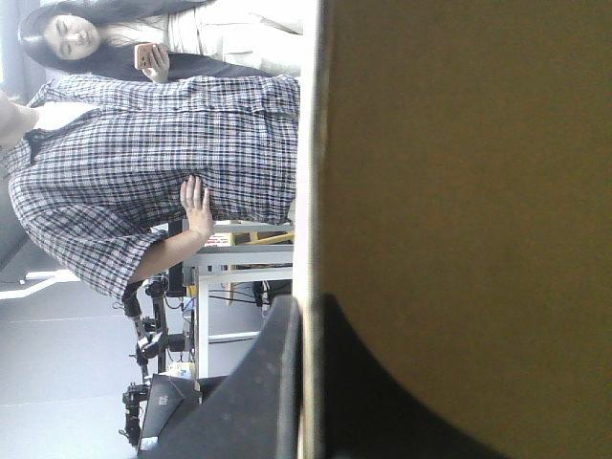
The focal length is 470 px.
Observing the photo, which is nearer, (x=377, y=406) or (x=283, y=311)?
(x=377, y=406)

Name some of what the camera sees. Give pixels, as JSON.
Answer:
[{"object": "board", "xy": [458, 192]}]

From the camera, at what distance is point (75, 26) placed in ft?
5.33

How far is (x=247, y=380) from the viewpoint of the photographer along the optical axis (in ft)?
0.26

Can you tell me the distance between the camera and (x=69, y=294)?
3408mm

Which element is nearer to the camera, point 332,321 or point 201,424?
point 201,424

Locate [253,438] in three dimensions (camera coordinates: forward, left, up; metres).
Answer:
(0.062, 0.006, -0.030)

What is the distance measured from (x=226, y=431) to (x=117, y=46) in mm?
1880

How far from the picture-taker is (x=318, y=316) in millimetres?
102

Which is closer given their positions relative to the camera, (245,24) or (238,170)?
(238,170)

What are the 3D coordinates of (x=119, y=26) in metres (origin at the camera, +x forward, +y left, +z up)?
(1.729, 0.663, 0.652)

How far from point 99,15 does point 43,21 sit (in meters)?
0.18

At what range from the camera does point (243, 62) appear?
1810 mm

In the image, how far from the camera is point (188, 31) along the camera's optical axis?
175.9 cm

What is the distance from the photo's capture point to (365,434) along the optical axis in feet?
0.21

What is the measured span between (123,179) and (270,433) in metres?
0.94

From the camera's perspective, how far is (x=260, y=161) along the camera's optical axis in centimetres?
98.5

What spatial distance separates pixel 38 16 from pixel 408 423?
1.90 meters
